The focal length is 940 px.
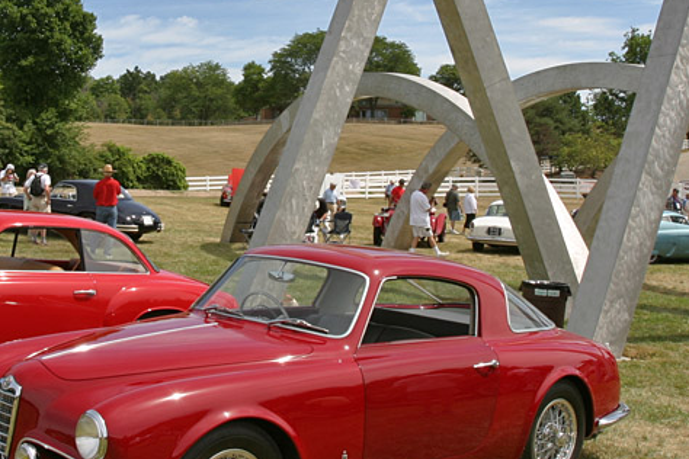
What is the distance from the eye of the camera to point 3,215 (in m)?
7.90

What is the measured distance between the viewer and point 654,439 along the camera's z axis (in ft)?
23.8

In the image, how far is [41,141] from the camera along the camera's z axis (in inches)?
1957

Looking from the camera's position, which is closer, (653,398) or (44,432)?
(44,432)

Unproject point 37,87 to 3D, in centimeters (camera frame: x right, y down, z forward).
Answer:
(-1795, -826, 5273)

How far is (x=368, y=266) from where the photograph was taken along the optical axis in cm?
549

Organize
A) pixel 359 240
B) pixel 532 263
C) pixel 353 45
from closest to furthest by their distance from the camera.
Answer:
pixel 353 45
pixel 532 263
pixel 359 240

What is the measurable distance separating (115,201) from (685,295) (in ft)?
40.8

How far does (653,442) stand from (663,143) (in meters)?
3.92

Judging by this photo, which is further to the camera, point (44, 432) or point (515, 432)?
point (515, 432)

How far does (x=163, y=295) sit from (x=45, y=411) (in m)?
3.92

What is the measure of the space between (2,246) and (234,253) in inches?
523

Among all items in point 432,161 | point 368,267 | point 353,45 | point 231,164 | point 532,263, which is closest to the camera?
point 368,267

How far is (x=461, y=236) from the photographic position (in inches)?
1124

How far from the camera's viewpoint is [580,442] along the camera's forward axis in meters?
6.28

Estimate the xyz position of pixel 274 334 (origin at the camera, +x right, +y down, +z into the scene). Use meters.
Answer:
(-0.40, 0.58, 5.17)

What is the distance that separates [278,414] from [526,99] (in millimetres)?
20091

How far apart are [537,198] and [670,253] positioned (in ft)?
40.3

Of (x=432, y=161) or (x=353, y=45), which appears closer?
(x=353, y=45)

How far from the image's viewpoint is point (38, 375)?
4.54 m

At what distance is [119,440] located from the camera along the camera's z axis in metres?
4.02

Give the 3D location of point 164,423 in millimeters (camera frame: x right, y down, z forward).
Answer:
(-801, 859, 4143)

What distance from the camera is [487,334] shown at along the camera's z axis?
580 centimetres
